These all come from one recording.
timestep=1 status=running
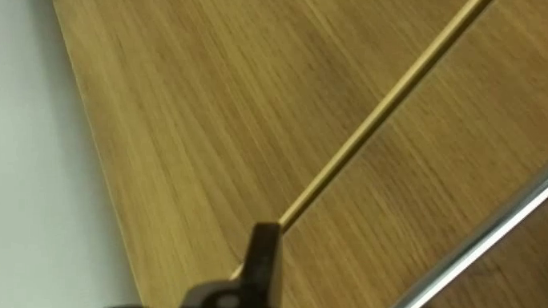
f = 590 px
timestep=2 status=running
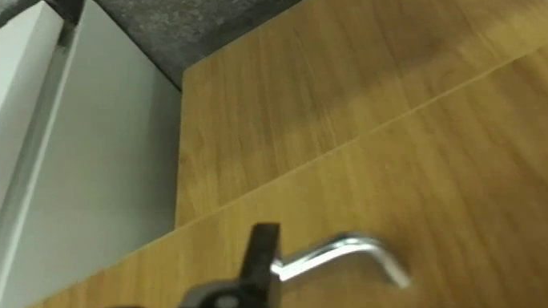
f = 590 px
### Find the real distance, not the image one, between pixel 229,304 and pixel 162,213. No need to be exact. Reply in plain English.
roughly 689 millimeters

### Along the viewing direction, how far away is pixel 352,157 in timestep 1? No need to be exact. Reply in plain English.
I'd say 254 millimeters.

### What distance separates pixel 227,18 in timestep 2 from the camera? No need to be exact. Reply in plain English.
Approximately 973 millimeters.

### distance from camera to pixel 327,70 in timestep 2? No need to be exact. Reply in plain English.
Its depth is about 692 millimeters.

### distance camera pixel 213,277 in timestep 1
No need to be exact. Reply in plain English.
That's 310 millimeters.

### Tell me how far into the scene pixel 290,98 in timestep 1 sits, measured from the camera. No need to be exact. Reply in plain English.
About 285 millimeters from the camera.

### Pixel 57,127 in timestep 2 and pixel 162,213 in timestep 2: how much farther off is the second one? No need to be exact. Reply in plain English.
Around 107 millimeters deeper.

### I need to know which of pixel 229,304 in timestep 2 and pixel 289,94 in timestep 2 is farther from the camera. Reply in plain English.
That would be pixel 289,94 in timestep 2.

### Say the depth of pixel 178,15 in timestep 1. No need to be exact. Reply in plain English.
The depth is 376 millimeters.

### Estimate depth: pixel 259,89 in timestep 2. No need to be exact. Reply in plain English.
Looks like 739 millimeters.

